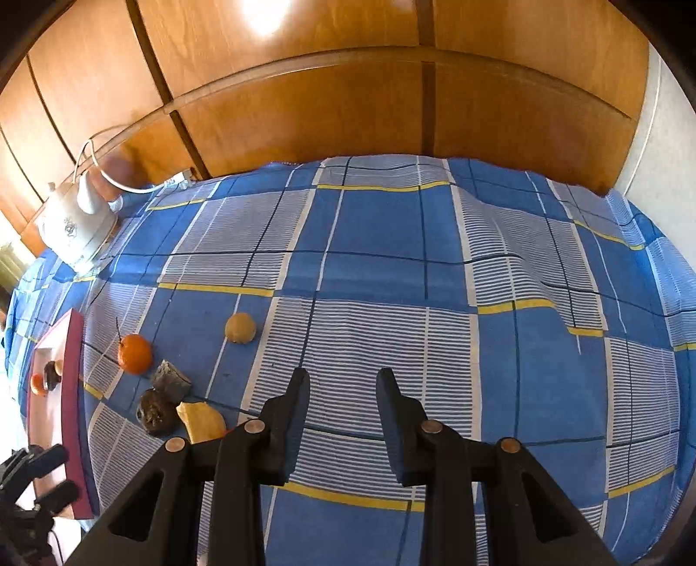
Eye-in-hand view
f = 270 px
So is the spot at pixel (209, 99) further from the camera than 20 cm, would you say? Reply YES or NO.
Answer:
YES
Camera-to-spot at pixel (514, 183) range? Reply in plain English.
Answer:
Relative to the camera, the spot at pixel (514, 183) sits at a depth of 28 cm.
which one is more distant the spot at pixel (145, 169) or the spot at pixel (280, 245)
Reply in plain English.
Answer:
When the spot at pixel (145, 169) and the spot at pixel (280, 245) are compared by camera distance, the farther is the spot at pixel (145, 169).
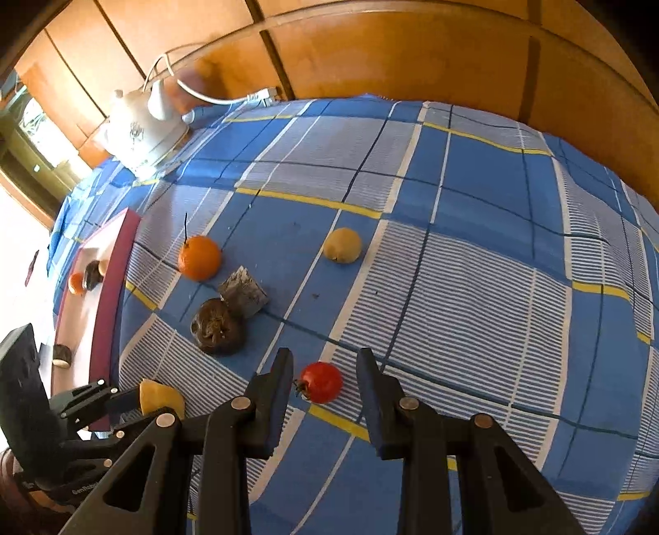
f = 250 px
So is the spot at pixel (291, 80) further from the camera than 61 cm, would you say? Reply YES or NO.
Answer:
NO
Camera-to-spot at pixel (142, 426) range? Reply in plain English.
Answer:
Relative to the camera, the spot at pixel (142, 426) sits at a depth of 12 cm.
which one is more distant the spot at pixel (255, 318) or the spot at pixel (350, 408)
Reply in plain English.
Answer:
When the spot at pixel (255, 318) and the spot at pixel (350, 408) are compared by camera distance, the farther is the spot at pixel (255, 318).
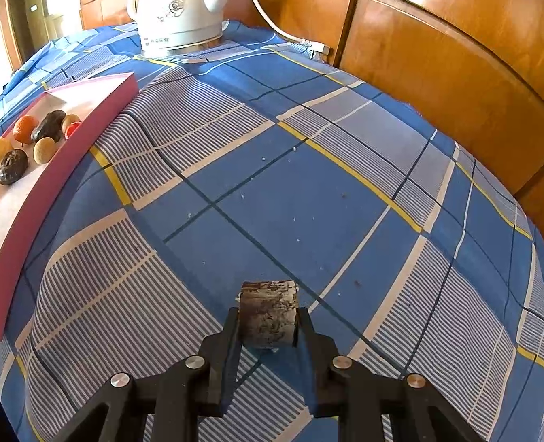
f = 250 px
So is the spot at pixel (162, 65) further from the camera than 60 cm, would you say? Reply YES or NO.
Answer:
NO
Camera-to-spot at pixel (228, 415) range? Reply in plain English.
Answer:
Relative to the camera, the spot at pixel (228, 415) sits at a depth of 10 cm.
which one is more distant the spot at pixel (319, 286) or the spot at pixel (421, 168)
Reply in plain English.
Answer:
When the spot at pixel (319, 286) and the spot at pixel (421, 168) are compared by camera distance, the farther is the spot at pixel (421, 168).
